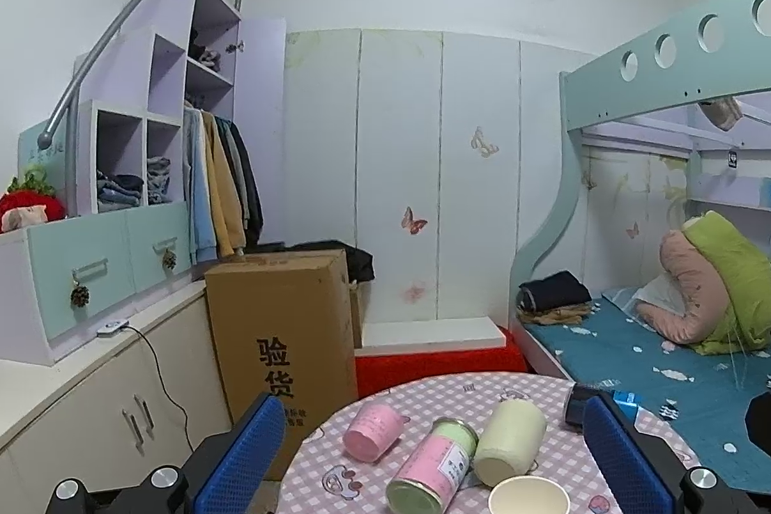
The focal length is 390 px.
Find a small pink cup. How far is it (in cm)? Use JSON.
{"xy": [374, 429], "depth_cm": 49.3}
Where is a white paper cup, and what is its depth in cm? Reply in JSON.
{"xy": [530, 507], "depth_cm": 33.0}
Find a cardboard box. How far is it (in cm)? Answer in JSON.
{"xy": [278, 309], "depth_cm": 116.7}
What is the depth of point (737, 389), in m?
1.055
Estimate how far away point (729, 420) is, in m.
0.904
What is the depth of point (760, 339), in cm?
125.6
